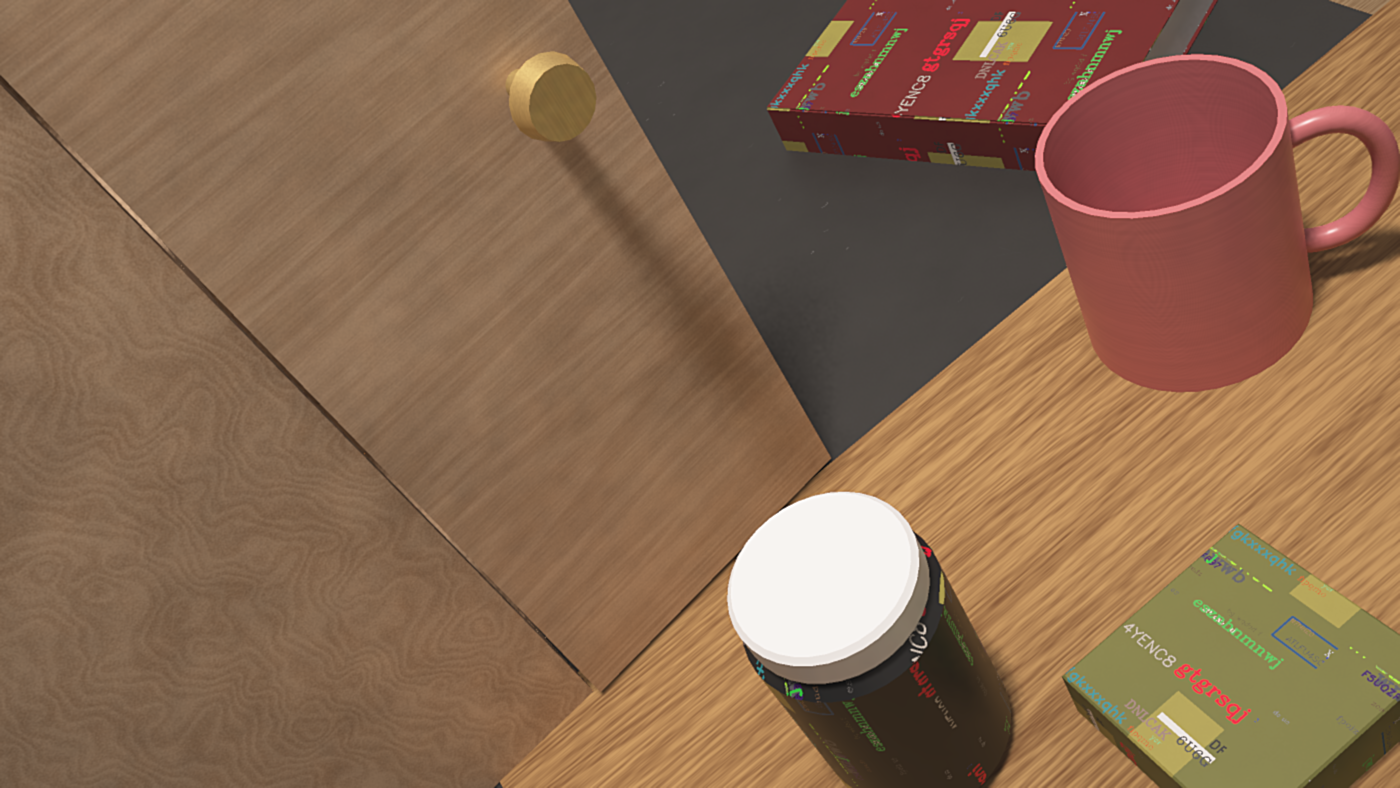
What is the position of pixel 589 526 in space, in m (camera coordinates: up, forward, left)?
(-0.052, 0.509, 0.044)

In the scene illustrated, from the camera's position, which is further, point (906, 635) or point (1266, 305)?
point (1266, 305)

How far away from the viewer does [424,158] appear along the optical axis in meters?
0.407

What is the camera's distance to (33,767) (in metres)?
0.420

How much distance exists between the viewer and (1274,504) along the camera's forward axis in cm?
47.8

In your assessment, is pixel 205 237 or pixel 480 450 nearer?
pixel 205 237

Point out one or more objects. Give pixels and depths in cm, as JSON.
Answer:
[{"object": "mug", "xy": [1209, 253], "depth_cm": 46.9}]

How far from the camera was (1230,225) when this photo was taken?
1.515 ft

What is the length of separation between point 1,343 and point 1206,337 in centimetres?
41.6

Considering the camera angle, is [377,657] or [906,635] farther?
[377,657]

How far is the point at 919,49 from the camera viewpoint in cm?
70.5

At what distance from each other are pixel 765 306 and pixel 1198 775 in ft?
1.112

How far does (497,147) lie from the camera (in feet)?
1.380

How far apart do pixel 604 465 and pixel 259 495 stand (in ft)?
0.433

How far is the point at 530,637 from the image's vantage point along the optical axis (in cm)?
52.1

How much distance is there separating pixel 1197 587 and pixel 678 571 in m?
0.210

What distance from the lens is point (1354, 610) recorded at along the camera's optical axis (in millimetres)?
412

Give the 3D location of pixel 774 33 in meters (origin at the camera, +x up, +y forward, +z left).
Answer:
(0.235, 0.841, -0.049)
